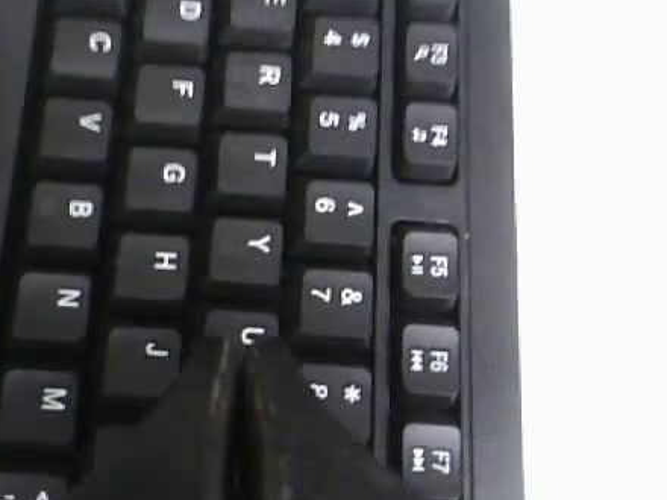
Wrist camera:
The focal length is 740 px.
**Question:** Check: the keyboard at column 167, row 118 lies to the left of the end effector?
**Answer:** Yes

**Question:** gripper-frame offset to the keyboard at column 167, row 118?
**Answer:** Left 1.4 cm, then up 3.9 cm, then forward 5.5 cm

